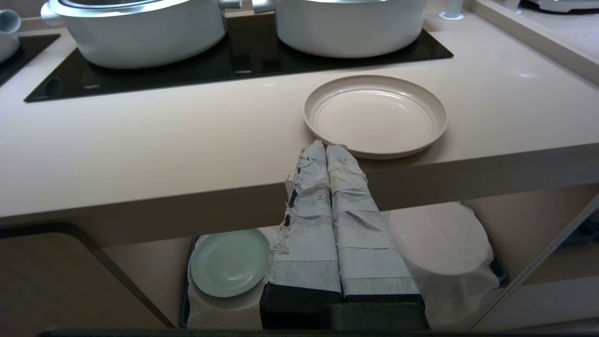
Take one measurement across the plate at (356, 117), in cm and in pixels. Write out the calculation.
Actual size: about 19.7 cm
Endpoints: (304, 117), (447, 117)
Apparent size = 447 - 304 = 143 px
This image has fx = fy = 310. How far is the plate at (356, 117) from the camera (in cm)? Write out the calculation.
Depth = focal length * actual size / apparent size = 310 * 19.7 / 143 = 42.7 cm
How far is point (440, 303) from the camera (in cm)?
74.5
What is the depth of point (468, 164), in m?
0.396
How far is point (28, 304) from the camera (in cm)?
49.5
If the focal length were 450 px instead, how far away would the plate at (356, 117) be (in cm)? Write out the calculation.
Depth = focal length * actual size / apparent size = 450 * 19.7 / 143 = 62.0 cm
